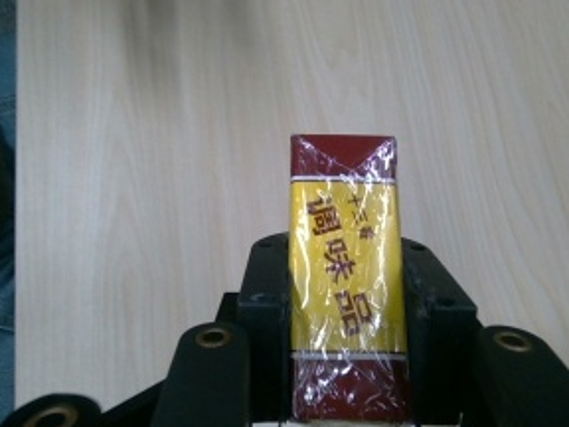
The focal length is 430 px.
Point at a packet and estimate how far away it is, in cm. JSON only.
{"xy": [350, 388], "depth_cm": 7.9}
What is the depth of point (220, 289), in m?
0.290
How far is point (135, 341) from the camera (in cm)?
27.5
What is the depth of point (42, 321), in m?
0.272
